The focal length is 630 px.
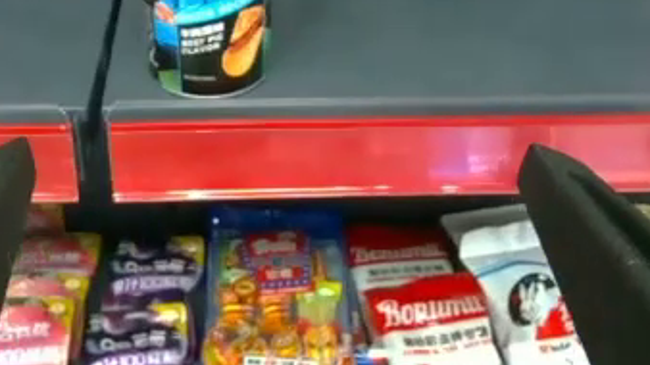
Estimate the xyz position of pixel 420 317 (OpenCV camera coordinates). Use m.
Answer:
(0.094, 0.139, 0.660)

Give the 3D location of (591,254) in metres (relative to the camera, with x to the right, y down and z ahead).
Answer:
(0.043, 0.012, 0.110)

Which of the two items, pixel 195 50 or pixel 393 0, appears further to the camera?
pixel 393 0

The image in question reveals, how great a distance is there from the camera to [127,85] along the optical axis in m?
0.304

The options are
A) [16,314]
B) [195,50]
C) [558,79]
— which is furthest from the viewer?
[16,314]

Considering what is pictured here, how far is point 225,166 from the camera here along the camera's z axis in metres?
0.297

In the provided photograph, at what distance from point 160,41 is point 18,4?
0.136 metres

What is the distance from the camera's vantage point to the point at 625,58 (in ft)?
1.187

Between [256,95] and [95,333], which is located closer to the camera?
[256,95]

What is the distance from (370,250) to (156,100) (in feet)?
1.581

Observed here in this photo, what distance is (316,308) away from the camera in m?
0.660

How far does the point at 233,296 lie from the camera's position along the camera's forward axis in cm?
65.0

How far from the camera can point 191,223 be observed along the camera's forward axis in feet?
2.396

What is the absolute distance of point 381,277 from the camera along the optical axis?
70.5cm

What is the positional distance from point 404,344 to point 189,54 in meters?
0.445

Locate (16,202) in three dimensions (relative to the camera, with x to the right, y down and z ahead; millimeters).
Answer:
(-56, 4, 108)

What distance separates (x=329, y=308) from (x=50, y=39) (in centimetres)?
42.3

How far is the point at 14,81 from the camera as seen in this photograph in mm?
300

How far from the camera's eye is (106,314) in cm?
64.1

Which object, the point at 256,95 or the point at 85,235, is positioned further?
the point at 85,235

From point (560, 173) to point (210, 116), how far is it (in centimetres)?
19.8

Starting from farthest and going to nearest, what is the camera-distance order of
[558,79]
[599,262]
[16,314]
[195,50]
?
[16,314], [558,79], [195,50], [599,262]

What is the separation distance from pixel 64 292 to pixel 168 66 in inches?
16.74
